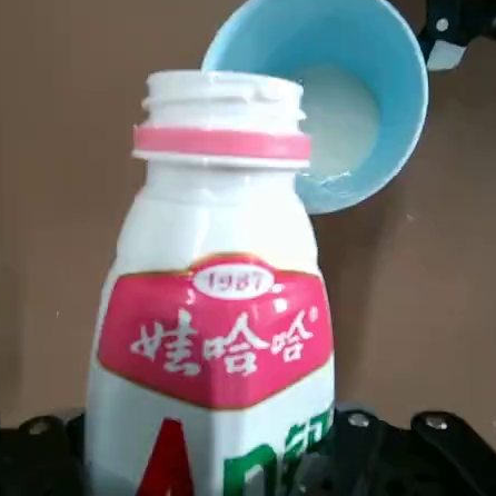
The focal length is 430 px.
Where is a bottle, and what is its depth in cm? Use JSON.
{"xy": [218, 330], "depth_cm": 7.7}
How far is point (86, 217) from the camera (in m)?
0.255
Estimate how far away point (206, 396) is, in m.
0.077
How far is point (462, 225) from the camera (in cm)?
21.6
